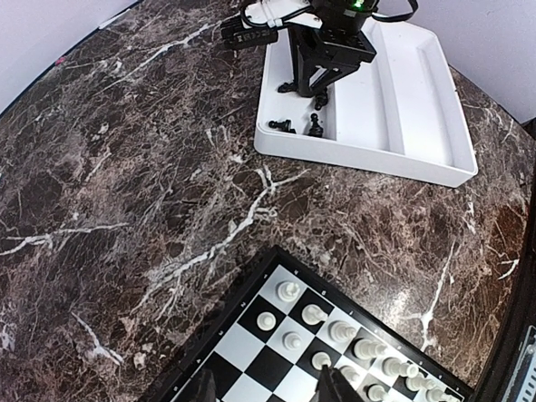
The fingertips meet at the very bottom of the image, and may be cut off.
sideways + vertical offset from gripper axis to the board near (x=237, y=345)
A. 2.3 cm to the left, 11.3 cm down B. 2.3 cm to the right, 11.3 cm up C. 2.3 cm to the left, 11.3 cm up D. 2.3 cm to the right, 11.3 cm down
A
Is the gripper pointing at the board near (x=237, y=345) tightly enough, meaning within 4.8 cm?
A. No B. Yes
A
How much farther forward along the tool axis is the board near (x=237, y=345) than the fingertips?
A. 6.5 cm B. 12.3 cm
B
